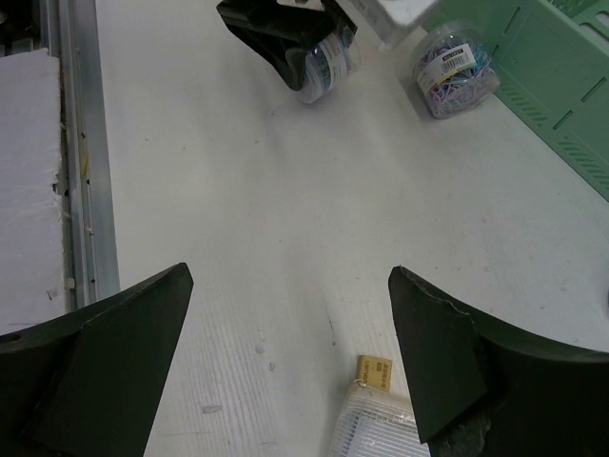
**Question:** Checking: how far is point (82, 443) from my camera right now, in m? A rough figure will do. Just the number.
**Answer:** 0.08

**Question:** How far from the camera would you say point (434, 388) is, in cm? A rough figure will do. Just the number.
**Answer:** 10

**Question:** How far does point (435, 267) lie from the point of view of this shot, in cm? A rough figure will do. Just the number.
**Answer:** 29

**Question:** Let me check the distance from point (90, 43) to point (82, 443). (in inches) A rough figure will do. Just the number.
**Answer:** 17

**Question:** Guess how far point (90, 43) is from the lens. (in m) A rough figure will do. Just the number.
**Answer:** 0.39

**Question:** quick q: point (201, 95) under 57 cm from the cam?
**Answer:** yes

